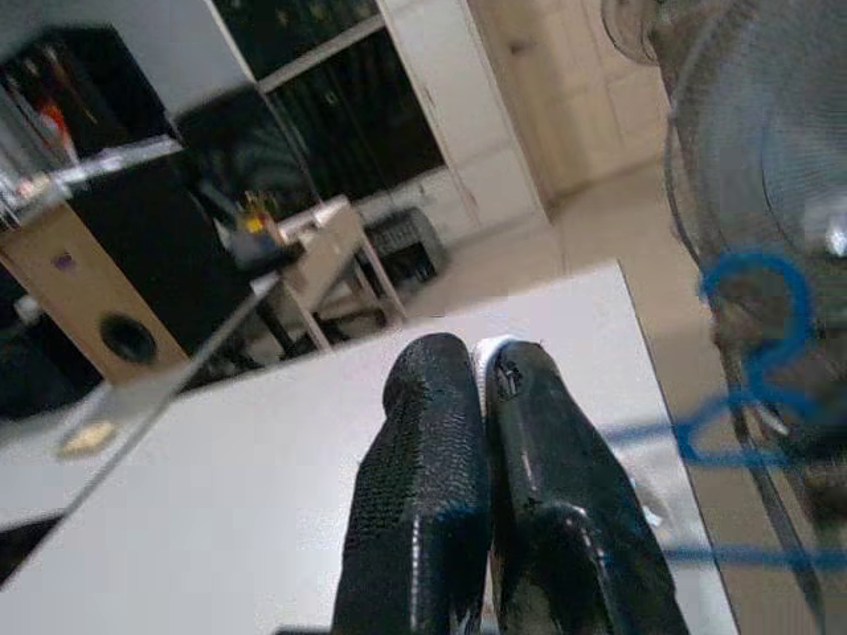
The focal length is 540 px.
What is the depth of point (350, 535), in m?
0.061
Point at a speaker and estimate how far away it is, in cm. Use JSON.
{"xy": [127, 265], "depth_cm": 91.6}
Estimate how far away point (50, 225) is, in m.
0.888
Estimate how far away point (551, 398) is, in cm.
7.4
